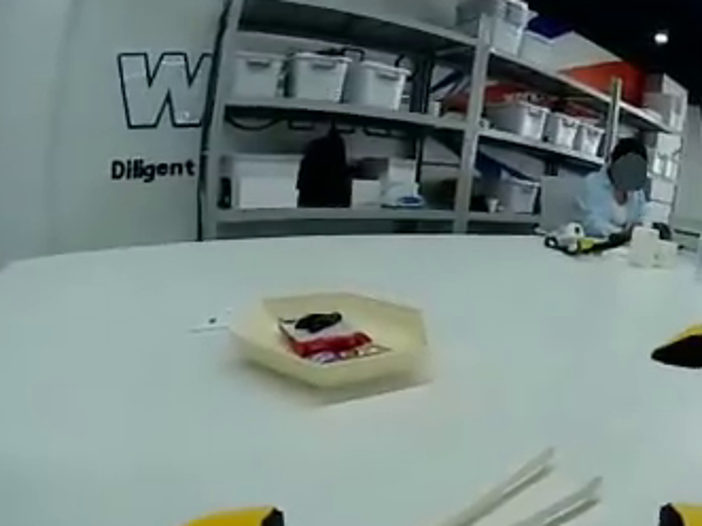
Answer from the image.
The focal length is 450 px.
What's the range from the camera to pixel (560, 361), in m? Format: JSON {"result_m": 0.451}
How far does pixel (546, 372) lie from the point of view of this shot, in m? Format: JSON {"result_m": 0.427}
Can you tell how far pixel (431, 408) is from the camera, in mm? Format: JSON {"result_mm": 356}
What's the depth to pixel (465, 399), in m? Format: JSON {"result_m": 0.371}
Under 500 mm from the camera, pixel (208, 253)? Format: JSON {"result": false}
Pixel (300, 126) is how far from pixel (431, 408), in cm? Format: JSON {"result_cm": 261.0}
